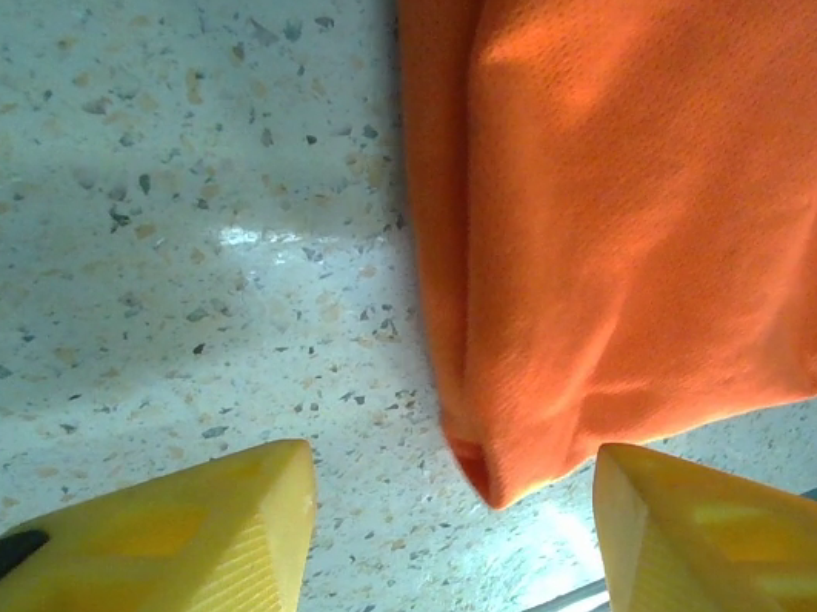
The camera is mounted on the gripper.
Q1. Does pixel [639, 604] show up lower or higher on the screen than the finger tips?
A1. Pixel [639, 604] is lower in the photo.

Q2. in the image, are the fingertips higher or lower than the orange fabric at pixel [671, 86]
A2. In the image, the fingertips appear lower than the orange fabric at pixel [671, 86].

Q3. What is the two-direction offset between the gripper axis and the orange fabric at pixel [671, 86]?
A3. The gripper should go 37 millimetres right and 52 millimetres up.

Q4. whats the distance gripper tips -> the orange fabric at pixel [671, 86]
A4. Close to 74 millimetres.

